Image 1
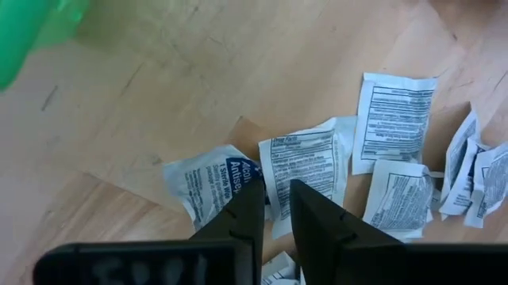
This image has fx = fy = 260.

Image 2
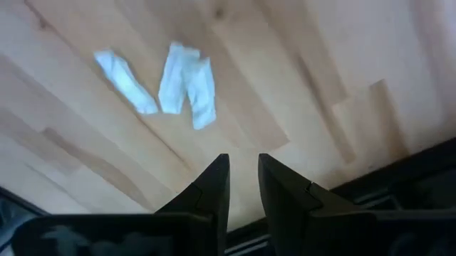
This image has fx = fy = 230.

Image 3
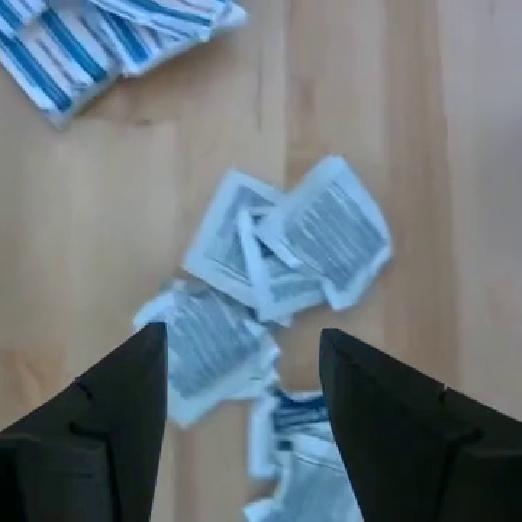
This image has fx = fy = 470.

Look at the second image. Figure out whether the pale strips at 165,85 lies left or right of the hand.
left
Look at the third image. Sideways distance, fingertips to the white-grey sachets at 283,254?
2.0 cm right
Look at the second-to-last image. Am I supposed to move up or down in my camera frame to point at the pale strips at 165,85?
up
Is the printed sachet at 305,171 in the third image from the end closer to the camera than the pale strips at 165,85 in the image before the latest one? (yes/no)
yes
